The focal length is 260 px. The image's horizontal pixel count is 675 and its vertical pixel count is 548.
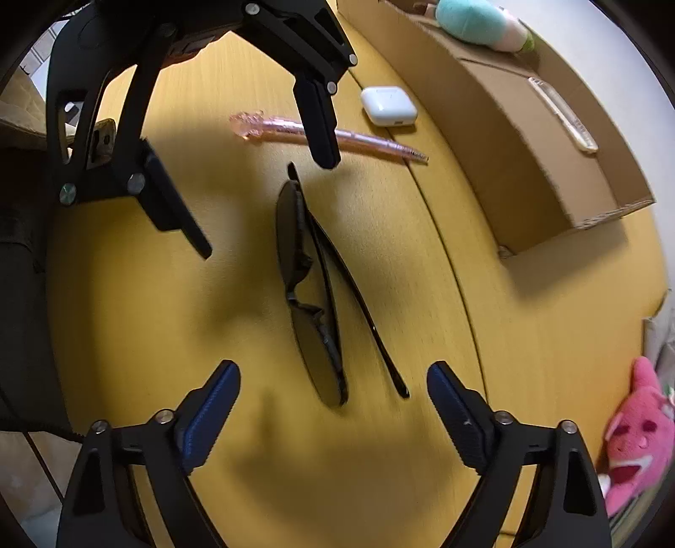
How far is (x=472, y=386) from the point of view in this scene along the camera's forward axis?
0.482ft

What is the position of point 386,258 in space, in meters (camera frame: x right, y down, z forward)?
(0.032, -0.020, 0.159)

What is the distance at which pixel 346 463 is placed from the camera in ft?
0.45

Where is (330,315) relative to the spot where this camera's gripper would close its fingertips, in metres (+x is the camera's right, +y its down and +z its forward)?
(-0.003, -0.022, 0.021)

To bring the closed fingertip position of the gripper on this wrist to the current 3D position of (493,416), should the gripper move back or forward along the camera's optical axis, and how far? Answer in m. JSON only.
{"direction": "back", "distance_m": 0.064}

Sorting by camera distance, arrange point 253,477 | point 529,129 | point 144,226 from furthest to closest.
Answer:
point 144,226 > point 253,477 > point 529,129

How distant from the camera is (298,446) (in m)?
0.14

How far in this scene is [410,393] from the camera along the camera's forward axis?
14.5 cm

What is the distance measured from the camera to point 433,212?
166 mm

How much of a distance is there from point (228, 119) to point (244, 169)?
2.60 inches

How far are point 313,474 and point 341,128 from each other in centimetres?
24.8

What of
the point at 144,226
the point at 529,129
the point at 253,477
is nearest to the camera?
the point at 529,129

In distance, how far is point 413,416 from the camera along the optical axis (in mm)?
143

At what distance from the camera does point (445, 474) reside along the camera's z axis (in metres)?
0.14

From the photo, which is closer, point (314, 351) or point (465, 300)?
point (314, 351)

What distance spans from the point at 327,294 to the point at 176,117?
0.755 ft

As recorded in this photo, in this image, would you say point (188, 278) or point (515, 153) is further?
point (188, 278)

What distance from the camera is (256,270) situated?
0.15 meters

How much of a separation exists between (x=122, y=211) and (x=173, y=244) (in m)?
0.08

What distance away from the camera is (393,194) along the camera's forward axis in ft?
0.55

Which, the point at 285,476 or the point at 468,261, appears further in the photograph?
the point at 468,261

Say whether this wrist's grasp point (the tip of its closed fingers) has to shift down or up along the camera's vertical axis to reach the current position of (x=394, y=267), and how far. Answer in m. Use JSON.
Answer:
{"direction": "up", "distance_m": 0.050}

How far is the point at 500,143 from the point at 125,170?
197 millimetres

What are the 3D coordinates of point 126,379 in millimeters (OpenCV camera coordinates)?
(-154, 66, 138)

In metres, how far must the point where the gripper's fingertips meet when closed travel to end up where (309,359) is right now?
0.02

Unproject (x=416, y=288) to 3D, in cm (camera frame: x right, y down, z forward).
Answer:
(5.1, -0.1, 15.6)

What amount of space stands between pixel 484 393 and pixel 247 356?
0.517 feet
